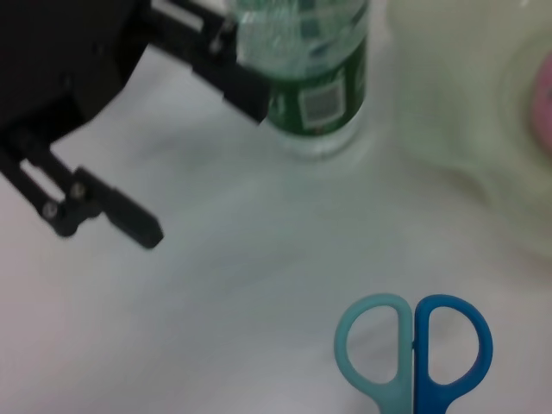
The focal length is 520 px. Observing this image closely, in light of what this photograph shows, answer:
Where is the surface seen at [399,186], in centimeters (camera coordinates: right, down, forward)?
(6.5, -1.2, 28.9)

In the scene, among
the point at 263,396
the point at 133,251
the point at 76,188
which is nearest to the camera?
the point at 76,188

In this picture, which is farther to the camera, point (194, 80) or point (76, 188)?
point (194, 80)

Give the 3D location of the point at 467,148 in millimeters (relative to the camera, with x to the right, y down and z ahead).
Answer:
(97, -31, 274)

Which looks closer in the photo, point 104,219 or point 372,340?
point 372,340

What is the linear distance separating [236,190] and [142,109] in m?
0.085

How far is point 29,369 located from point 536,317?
0.864 feet

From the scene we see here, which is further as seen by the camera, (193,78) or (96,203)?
(193,78)

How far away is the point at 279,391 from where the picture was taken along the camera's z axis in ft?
0.858

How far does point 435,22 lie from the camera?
0.917 feet

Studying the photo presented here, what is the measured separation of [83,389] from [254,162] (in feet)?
0.504

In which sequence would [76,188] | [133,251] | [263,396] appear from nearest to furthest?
[76,188], [263,396], [133,251]

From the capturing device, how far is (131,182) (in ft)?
1.033

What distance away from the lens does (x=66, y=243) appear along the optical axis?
0.307 meters

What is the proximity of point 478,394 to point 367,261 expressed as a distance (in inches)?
3.19

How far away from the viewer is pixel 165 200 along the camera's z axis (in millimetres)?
308

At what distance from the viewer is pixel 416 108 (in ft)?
0.839

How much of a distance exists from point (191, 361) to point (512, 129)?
0.213 metres

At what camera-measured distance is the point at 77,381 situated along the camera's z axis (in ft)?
0.913

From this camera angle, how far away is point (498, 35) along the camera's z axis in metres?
0.305

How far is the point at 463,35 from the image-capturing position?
0.298m

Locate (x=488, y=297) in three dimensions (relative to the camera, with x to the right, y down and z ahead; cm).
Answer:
(10.3, 4.5, 26.3)
